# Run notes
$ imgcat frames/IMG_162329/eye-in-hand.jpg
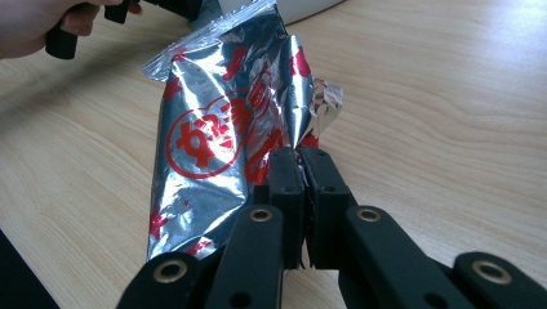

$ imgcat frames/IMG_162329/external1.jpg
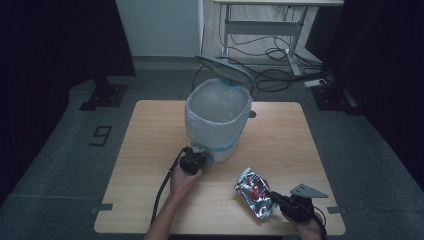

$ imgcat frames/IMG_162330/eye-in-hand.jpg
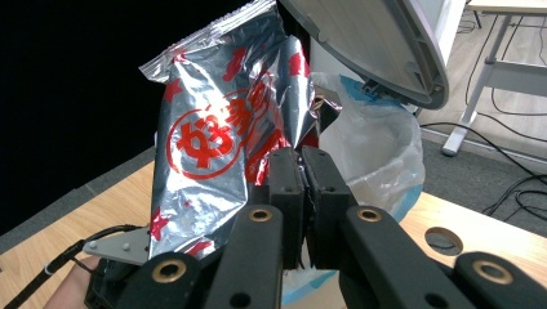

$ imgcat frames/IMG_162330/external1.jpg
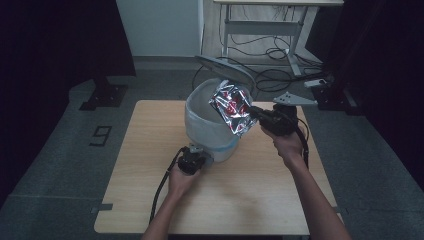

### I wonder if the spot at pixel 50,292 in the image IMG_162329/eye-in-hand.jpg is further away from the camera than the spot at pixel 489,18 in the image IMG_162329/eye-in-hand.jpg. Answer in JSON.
{"result": false}

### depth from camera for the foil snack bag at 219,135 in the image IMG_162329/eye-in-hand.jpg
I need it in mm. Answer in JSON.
{"result_mm": 126}

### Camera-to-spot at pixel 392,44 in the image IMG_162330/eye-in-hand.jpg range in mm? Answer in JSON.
{"result_mm": 180}

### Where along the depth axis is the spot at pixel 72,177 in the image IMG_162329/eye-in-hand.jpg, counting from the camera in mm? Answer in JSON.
{"result_mm": 211}

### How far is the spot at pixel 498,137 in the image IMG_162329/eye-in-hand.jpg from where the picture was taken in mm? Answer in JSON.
{"result_mm": 163}

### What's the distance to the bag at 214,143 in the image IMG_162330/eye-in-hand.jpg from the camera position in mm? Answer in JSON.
{"result_mm": 136}

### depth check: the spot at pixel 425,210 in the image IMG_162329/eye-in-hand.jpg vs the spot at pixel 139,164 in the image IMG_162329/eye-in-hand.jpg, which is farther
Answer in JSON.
{"result": "spot at pixel 139,164 in the image IMG_162329/eye-in-hand.jpg"}

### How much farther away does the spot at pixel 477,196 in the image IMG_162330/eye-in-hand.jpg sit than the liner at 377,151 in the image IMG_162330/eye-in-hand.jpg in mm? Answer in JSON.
{"result_mm": 995}

